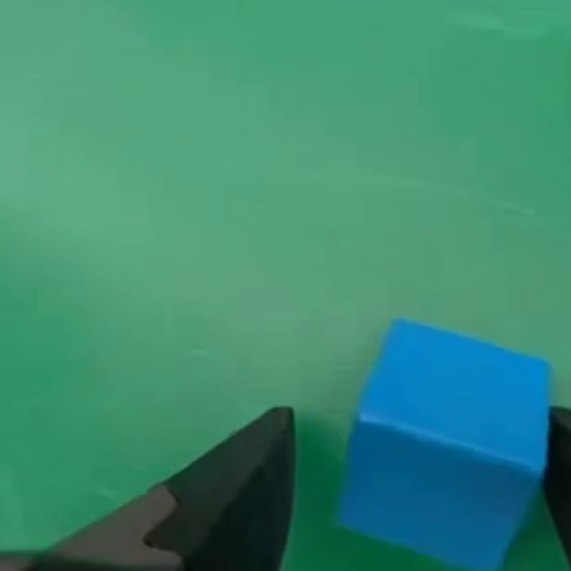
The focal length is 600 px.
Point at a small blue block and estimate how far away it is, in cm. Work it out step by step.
Pixel: (452, 424)
Edges: (418, 551), (480, 343)
Apparent size = √((480 - 418)² + (551 - 343)²) = 217 px
Actual size ≈ 3.6 cm
Depth = focal length × actual size / apparent size = 600 × 3.6 / 217 = 10.0 cm
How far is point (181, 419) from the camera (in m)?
0.113
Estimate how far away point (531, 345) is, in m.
0.108
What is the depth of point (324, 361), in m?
0.112
